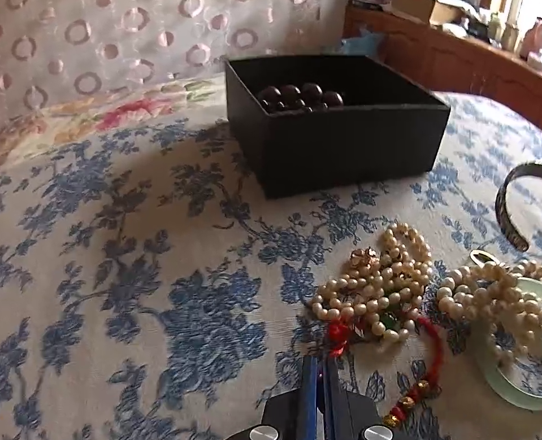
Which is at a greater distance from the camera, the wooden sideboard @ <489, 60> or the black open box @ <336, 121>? wooden sideboard
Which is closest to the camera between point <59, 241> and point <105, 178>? point <59, 241>
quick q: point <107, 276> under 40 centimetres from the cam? yes
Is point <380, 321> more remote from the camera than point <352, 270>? no
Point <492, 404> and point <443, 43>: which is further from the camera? point <443, 43>
